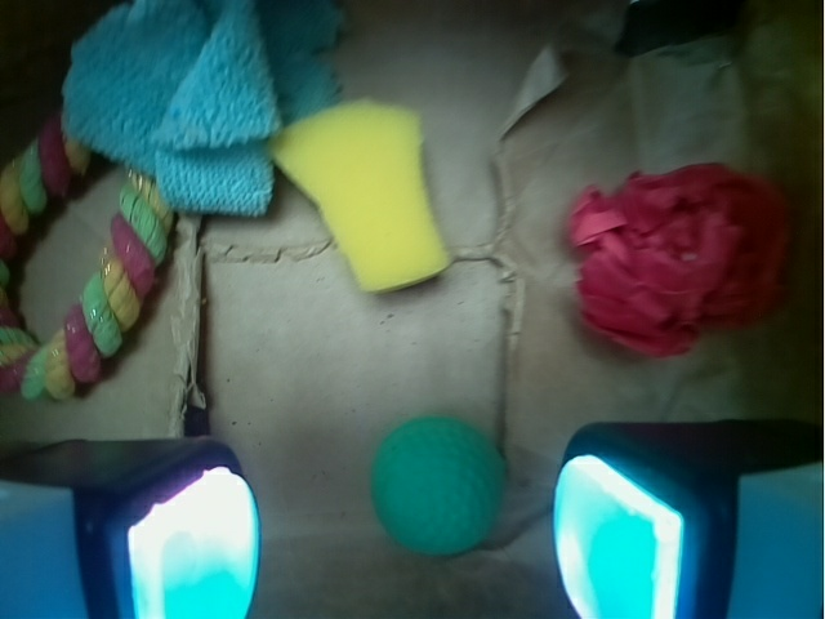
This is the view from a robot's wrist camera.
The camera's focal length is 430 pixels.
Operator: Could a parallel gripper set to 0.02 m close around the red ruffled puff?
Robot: no
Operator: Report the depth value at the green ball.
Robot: 0.115 m
